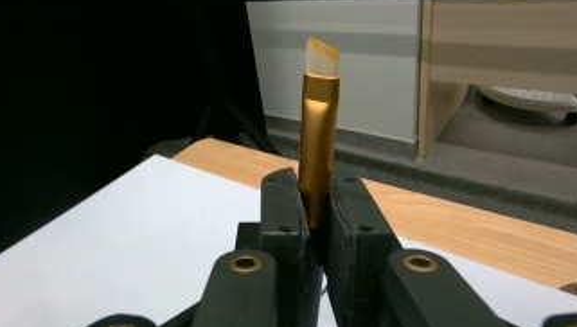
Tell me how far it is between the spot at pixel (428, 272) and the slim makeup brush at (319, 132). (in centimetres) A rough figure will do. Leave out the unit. 4
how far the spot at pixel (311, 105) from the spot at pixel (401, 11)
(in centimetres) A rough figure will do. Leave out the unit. 128
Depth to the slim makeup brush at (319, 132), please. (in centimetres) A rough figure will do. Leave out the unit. 9
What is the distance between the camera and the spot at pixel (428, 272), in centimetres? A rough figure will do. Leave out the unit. 7
